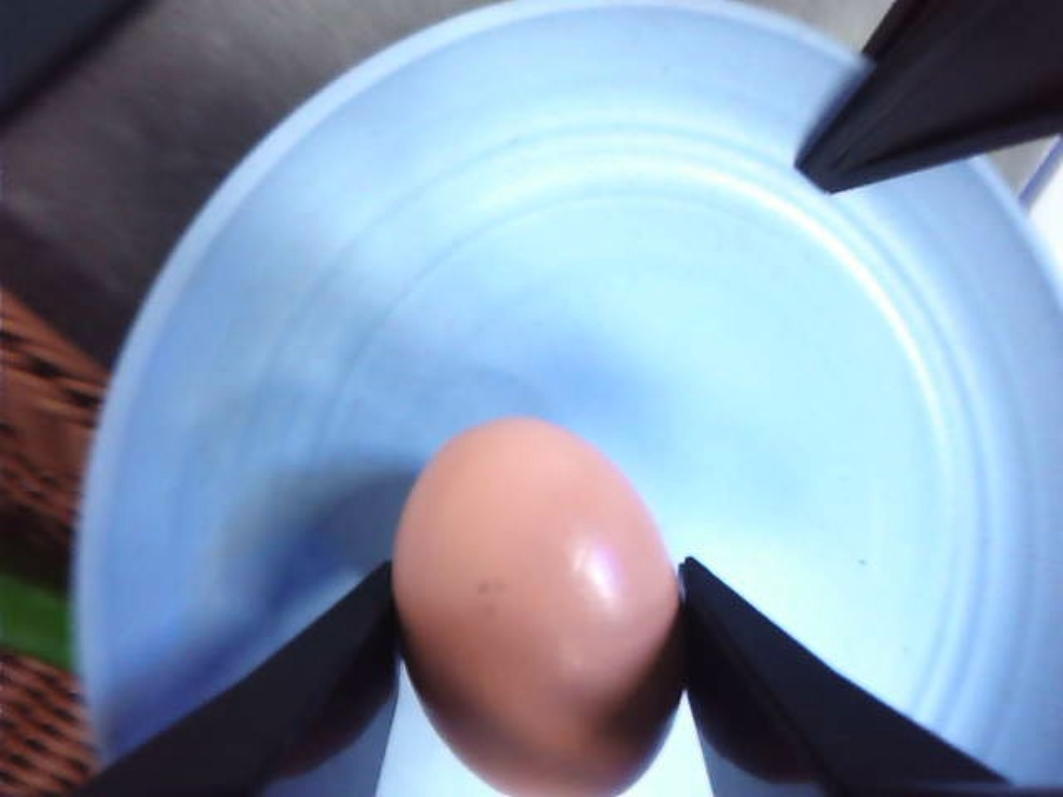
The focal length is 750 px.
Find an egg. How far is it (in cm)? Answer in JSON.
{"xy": [535, 606], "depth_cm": 9.8}
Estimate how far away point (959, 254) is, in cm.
16.1
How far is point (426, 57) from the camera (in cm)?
12.8
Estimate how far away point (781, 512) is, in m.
0.172
